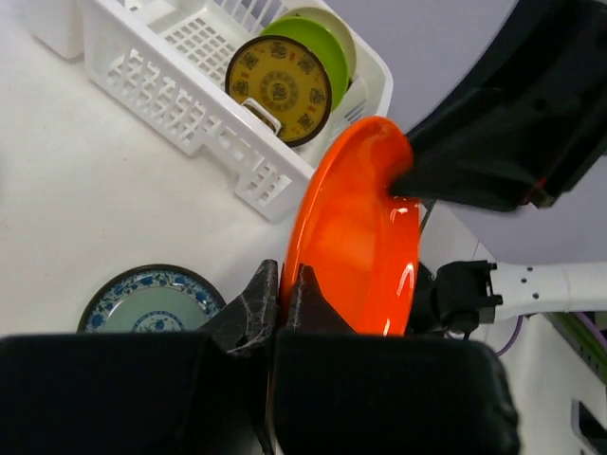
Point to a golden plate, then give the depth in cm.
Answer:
column 277, row 87, 49.1 cm
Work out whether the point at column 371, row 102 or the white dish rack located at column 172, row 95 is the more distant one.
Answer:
The point at column 371, row 102.
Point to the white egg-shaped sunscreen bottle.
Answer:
No white egg-shaped sunscreen bottle in view.
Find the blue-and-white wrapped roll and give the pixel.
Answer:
Blue-and-white wrapped roll not found.
